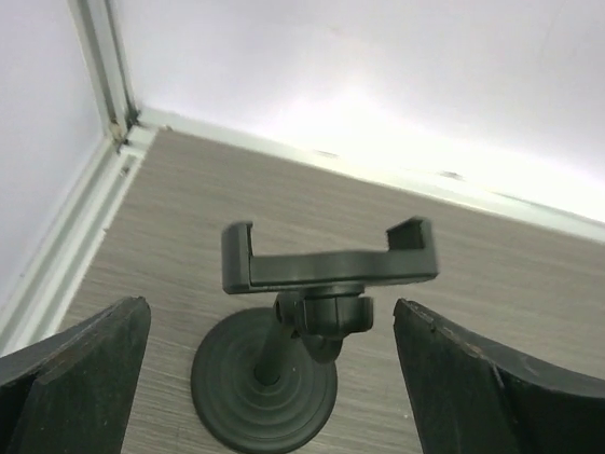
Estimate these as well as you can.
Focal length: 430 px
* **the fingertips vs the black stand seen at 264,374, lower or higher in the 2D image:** higher
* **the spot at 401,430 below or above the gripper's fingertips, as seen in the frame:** below
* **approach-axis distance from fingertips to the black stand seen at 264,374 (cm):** 4.4
